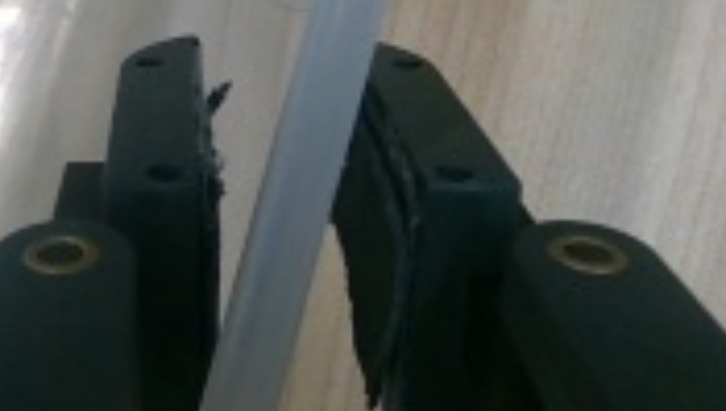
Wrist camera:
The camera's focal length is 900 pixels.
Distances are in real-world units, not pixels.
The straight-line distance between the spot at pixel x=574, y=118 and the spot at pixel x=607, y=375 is 0.104m.
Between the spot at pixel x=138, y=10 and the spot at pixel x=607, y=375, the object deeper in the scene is the spot at pixel x=138, y=10.
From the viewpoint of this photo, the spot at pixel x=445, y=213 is 0.080m away.
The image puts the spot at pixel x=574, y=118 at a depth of 0.164m.
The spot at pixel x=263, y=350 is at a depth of 0.081m.
